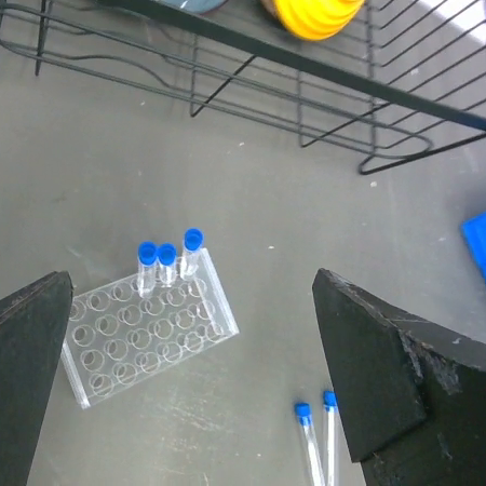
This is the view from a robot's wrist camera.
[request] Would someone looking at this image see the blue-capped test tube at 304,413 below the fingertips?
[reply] Yes.
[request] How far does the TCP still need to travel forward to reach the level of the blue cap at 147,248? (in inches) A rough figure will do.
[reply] 4 inches along the approach axis.
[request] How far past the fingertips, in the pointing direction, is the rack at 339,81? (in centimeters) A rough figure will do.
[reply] Approximately 19 centimeters.
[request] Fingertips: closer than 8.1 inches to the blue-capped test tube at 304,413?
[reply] No.
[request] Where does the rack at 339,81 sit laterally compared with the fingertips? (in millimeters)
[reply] 103 millimeters right.
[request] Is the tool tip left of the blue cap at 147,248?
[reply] No.
